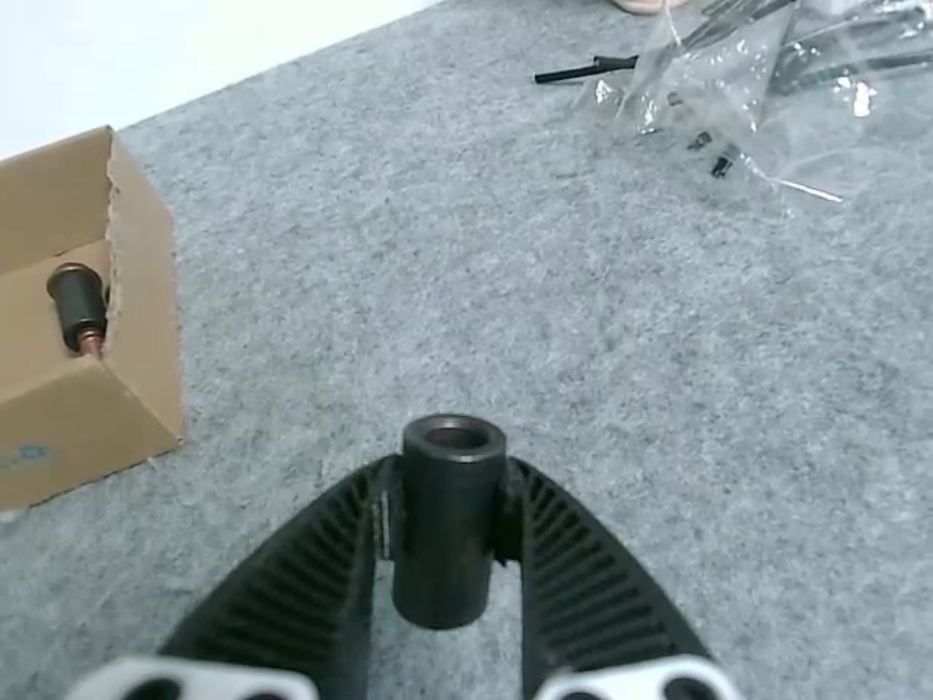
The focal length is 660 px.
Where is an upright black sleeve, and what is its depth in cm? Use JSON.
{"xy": [449, 511], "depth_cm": 12.3}
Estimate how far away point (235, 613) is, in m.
0.085
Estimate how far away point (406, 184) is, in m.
0.313
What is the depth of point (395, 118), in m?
0.352
